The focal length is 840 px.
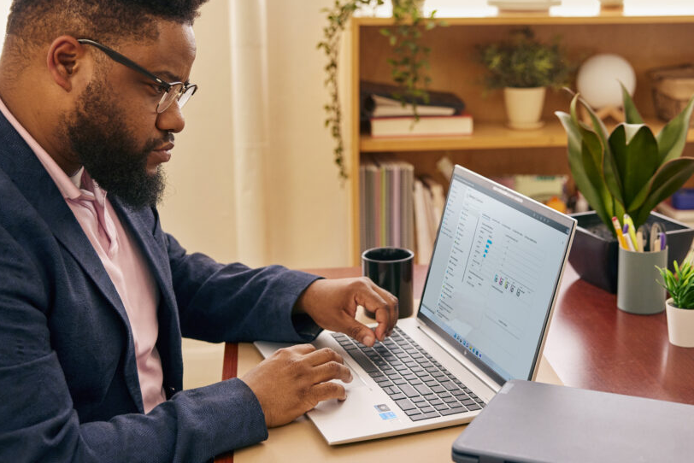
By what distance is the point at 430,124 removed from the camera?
2546 millimetres

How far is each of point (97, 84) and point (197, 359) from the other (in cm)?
187

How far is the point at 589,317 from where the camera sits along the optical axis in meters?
1.46

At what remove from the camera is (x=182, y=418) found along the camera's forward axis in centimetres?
103

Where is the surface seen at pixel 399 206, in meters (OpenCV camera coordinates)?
(0.16, -0.08, 2.62)

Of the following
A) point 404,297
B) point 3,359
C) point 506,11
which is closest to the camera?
point 3,359

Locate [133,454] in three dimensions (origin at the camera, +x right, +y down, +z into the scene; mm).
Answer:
(-246, 257, 988)

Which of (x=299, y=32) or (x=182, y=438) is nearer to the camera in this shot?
(x=182, y=438)

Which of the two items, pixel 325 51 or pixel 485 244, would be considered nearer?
pixel 485 244

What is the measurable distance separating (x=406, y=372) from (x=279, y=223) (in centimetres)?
168

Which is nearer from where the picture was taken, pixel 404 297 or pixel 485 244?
pixel 485 244

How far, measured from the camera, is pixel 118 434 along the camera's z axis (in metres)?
1.00

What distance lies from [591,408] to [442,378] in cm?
35

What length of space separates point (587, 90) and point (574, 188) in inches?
13.7

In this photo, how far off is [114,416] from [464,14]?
191cm

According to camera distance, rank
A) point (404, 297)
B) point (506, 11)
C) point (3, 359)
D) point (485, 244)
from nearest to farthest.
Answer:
point (3, 359), point (485, 244), point (404, 297), point (506, 11)

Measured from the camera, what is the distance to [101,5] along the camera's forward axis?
107 centimetres

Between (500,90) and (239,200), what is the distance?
95cm

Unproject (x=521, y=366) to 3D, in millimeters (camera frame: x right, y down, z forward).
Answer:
(226, 175, 1080)

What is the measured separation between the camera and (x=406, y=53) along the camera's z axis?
2.68 meters

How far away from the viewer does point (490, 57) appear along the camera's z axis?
2632 mm

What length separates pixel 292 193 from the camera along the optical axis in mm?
2819

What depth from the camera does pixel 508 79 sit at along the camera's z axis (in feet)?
8.60
